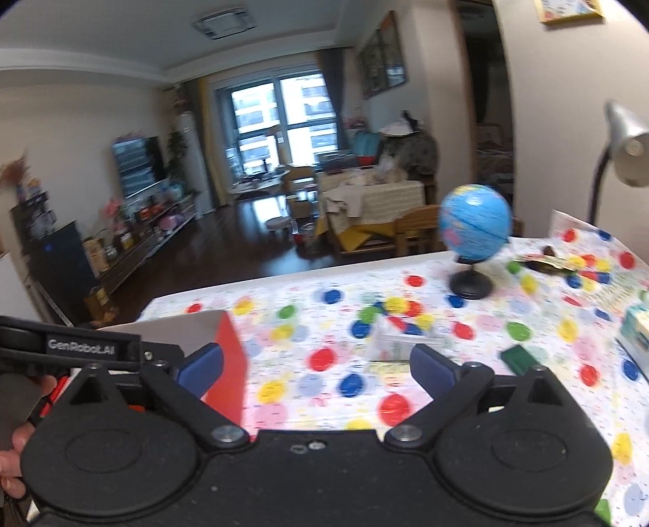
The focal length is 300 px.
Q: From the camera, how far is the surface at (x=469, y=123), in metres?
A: 1.824 metres.
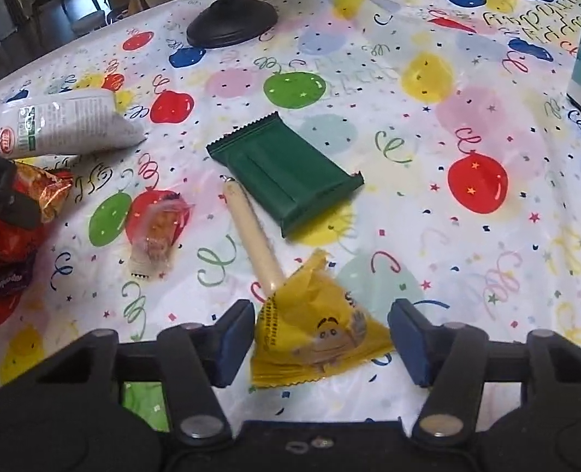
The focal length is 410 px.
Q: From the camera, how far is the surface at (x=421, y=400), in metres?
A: 0.151 metres.
